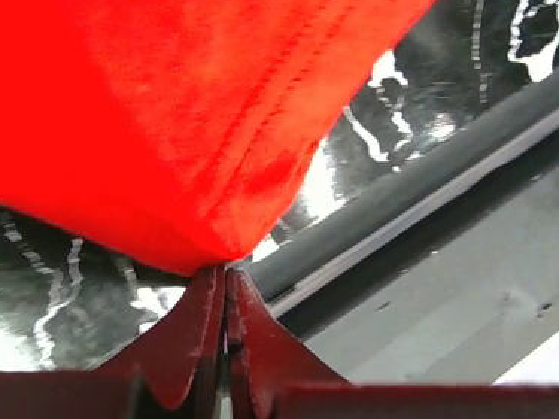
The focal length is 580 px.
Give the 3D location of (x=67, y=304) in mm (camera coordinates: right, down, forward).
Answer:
(-49, 22, 130)

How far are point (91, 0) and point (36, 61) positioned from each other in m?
0.016

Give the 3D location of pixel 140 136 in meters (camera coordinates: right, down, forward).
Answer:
(-0.030, -0.016, 0.123)

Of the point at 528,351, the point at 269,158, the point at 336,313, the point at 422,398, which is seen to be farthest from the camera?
the point at 528,351

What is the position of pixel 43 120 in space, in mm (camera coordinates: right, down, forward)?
(-48, -18, 114)

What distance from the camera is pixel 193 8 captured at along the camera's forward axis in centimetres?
11.3

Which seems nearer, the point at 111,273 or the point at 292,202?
the point at 111,273

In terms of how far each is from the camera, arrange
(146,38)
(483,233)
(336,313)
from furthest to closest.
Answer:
(483,233)
(336,313)
(146,38)

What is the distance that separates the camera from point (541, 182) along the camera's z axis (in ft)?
0.720

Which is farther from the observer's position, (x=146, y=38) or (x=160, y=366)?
(x=146, y=38)

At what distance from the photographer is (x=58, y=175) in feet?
0.393

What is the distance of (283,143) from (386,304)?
0.087m

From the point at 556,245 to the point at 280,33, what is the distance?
179 mm

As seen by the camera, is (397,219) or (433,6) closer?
(433,6)

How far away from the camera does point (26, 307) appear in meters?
0.124

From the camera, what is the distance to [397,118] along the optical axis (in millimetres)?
160

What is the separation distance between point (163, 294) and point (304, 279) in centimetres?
5.3

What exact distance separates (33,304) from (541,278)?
213 millimetres

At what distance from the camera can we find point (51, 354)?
134mm

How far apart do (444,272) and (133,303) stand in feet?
0.391

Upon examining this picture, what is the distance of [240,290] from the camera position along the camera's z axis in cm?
12.7

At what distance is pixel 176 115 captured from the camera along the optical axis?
0.407 ft

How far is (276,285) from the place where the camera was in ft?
0.571
